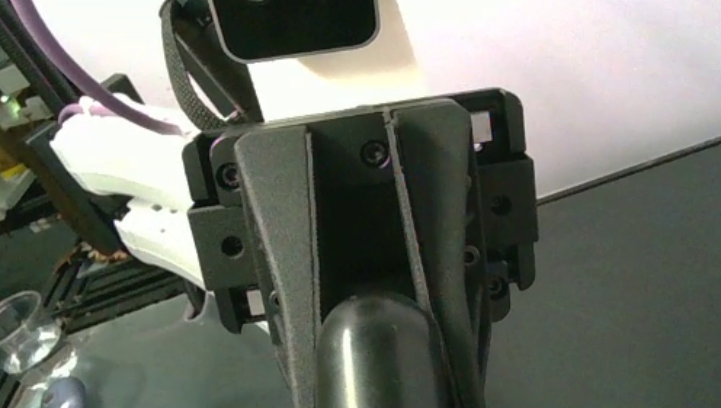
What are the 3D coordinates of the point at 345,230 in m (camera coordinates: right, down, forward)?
(-0.004, 0.007, 0.173)

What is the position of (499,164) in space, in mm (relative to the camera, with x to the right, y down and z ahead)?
(43, -12, 191)

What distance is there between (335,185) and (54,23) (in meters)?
0.561

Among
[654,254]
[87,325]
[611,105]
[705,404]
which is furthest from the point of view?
[87,325]

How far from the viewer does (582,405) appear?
0.465 meters

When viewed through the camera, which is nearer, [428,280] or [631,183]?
[428,280]

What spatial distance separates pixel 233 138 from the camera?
186mm

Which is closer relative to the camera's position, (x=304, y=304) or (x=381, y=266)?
(x=304, y=304)

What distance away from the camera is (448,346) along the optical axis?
0.422ft

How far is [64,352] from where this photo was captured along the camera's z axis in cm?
76.3

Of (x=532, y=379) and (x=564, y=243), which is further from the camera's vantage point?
(x=564, y=243)

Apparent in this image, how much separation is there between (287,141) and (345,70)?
0.040m

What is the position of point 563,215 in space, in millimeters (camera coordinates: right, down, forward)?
(209, 12, 639)

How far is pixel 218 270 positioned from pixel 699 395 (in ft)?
1.279

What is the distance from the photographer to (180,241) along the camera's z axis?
1.404 feet

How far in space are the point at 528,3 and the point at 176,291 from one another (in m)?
0.541

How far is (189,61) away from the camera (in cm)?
24.0

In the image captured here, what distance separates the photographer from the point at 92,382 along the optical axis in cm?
72.8

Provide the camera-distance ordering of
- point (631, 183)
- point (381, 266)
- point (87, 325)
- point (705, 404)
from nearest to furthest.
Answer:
point (381, 266)
point (705, 404)
point (631, 183)
point (87, 325)

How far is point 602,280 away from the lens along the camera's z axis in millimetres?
552

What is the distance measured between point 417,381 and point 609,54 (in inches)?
24.59

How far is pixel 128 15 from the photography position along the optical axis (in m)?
0.616

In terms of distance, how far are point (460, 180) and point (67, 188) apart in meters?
0.413
